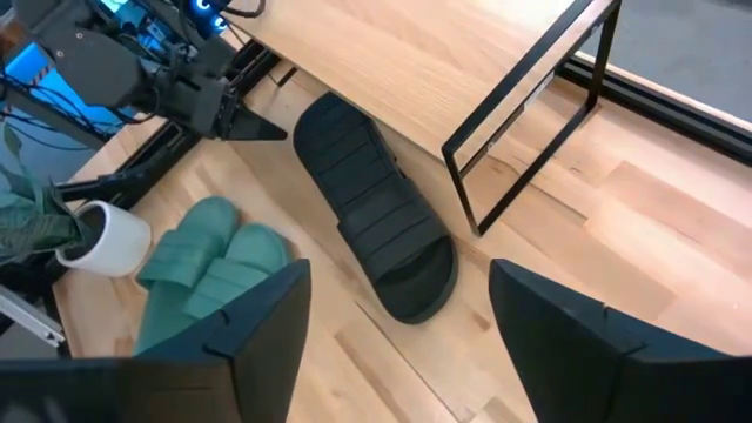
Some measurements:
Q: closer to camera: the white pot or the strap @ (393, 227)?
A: strap
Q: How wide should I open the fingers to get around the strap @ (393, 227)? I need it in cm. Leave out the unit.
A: 9.3
